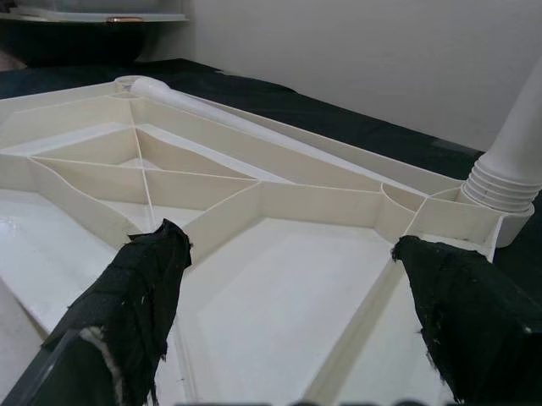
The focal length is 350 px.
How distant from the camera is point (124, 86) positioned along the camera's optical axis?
43.2 centimetres

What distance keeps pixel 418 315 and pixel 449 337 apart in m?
0.014

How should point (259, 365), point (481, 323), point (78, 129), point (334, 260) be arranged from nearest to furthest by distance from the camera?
1. point (481, 323)
2. point (259, 365)
3. point (334, 260)
4. point (78, 129)

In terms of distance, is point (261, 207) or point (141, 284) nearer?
point (141, 284)

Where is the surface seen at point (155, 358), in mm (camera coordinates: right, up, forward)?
(-27, -35, 77)

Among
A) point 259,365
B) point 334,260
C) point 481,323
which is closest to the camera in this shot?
point 481,323

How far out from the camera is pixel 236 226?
0.259 m

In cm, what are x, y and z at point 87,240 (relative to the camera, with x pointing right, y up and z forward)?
(-13.0, -2.6, 23.6)

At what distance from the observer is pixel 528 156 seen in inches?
10.12

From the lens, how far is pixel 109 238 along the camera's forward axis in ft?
0.764

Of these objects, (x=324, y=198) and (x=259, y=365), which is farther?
(x=324, y=198)

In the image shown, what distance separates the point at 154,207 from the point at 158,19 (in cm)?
68.7

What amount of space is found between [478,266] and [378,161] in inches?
9.99

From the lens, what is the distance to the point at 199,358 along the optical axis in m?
0.170

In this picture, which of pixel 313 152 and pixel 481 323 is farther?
pixel 313 152

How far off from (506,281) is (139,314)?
2.98 inches

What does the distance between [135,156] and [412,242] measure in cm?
33.0

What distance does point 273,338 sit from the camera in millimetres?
181

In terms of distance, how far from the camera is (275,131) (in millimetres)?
358

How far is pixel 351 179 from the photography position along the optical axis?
0.310 metres

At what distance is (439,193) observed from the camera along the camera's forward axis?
0.294 meters

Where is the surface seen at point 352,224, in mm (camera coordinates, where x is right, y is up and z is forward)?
(60, -18, 280)

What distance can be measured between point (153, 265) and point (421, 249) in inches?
2.70
